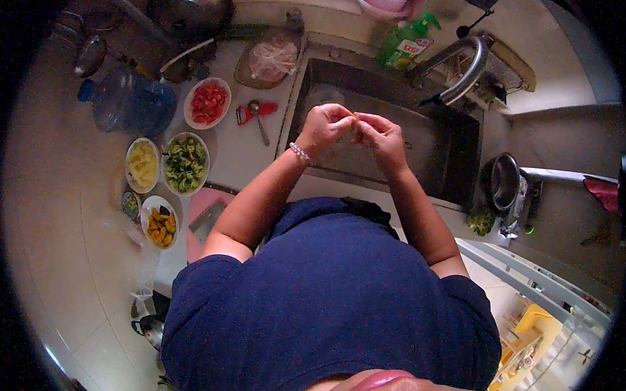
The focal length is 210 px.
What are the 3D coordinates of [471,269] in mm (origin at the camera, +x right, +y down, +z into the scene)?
(1529, 721, 1477)

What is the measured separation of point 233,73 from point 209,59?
119mm

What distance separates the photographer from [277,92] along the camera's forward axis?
56.3cm

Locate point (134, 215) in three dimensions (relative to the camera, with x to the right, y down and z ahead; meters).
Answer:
(-0.656, 0.069, 0.547)

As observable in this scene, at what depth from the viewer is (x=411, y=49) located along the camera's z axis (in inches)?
16.17

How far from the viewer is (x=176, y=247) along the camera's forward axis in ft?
1.930

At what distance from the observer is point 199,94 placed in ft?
1.739

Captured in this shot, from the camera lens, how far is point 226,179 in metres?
0.606

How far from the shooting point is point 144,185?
1.775 feet

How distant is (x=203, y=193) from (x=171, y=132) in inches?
9.23

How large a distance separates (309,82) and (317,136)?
1.648 ft

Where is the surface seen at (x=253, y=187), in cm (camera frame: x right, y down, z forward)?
(-9.4, -1.2, 32.2)

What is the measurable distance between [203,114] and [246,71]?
0.618 feet

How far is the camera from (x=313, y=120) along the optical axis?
0.323 metres

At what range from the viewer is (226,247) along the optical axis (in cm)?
28.1

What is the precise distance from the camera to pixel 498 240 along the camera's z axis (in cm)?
66.4
